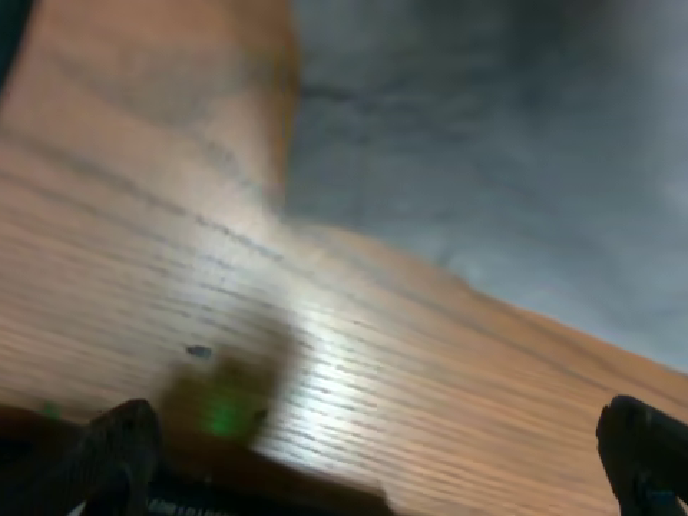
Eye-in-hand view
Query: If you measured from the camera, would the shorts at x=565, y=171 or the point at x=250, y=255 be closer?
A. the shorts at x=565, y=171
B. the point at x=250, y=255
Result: A
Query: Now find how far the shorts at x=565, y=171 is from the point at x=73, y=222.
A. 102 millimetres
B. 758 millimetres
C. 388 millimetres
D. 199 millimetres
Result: D
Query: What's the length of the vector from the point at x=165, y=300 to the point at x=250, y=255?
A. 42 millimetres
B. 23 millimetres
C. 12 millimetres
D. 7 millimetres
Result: A
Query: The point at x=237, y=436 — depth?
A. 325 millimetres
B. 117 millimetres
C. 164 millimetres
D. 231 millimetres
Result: D
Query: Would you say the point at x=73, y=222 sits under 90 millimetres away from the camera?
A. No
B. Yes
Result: A
